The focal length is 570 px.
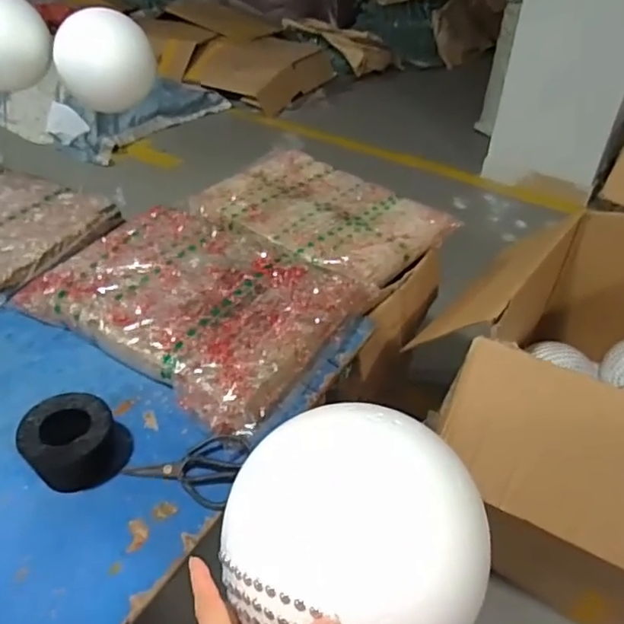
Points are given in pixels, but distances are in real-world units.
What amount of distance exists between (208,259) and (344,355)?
0.325 metres

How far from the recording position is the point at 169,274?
3.441ft

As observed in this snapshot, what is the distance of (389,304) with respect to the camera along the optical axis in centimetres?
121.1

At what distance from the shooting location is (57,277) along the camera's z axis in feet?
3.424

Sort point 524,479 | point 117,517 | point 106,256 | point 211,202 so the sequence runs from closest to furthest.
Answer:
point 117,517 → point 524,479 → point 106,256 → point 211,202

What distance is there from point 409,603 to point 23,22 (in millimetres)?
1354

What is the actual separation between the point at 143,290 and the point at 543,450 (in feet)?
2.373

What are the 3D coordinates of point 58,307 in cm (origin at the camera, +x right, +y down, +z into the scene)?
(-44.2, -0.9, 99.4)

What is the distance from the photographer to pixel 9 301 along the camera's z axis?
41.46 inches

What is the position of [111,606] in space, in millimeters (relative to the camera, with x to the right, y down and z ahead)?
(-229, 337, 651)

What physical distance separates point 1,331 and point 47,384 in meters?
0.171

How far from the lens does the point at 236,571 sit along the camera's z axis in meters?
0.379

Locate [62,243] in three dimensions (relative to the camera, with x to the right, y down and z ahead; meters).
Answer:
(-0.508, -0.140, 1.162)

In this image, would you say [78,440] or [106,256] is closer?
[78,440]

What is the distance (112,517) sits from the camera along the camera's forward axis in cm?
74.1

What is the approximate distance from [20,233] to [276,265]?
1.805 ft

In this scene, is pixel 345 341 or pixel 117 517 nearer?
pixel 117 517

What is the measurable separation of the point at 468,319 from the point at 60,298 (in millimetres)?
748

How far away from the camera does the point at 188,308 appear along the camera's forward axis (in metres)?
0.967

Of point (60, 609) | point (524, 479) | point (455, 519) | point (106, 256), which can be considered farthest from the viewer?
point (106, 256)

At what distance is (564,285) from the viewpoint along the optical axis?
4.934ft

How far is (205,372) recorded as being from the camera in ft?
2.807

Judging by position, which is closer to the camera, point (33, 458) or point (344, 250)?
point (33, 458)
